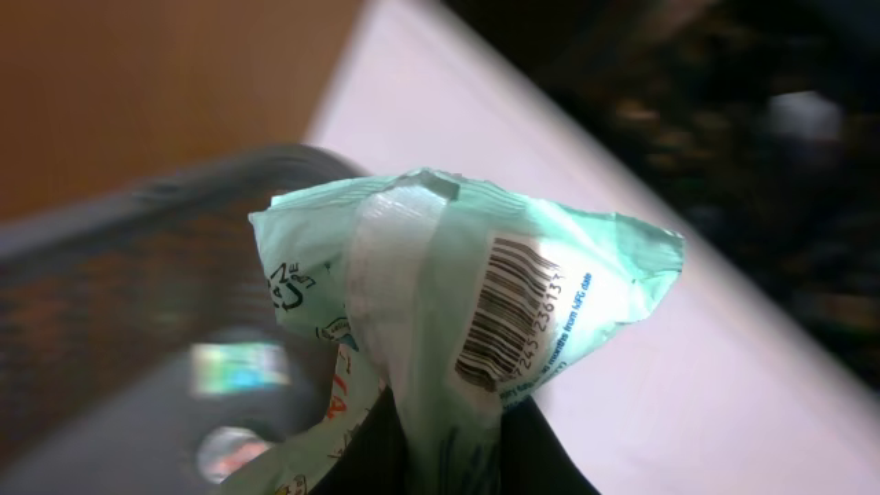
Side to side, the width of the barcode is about 10 millimeters.
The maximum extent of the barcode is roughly 26 millimeters.
